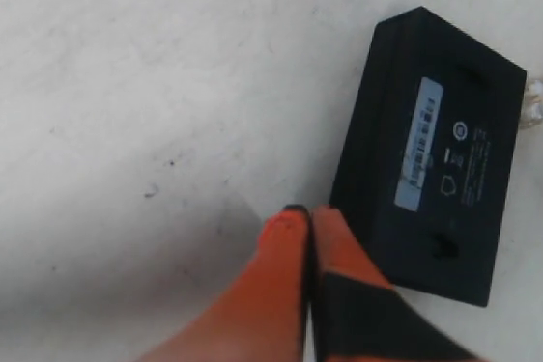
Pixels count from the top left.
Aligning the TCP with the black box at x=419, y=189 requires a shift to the right.
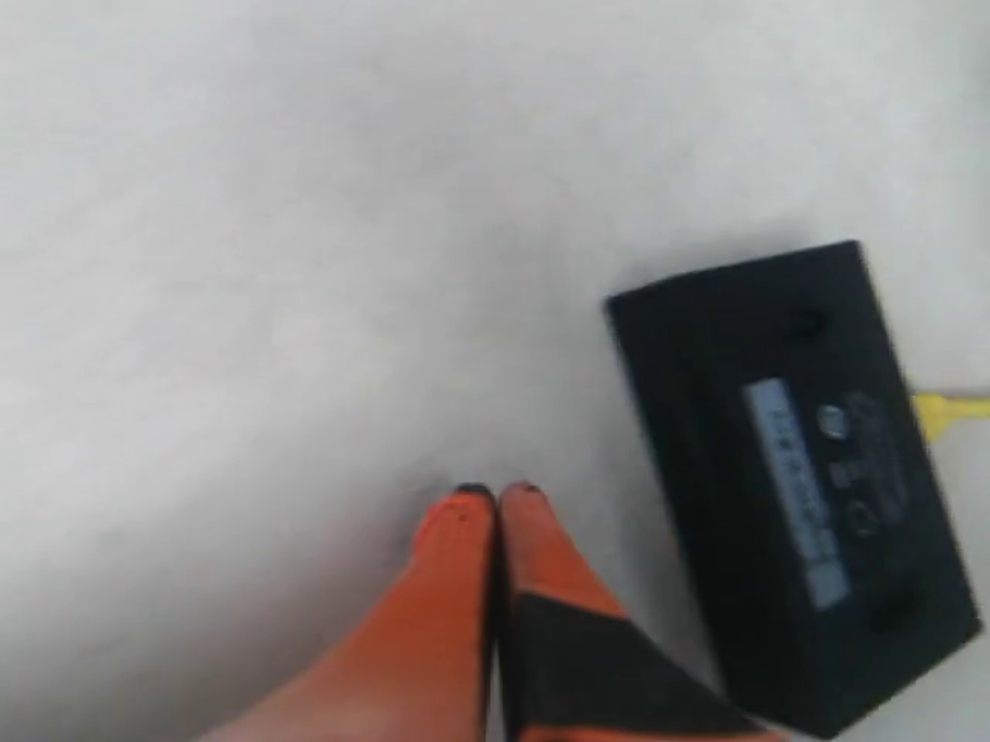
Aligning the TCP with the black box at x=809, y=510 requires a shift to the right.
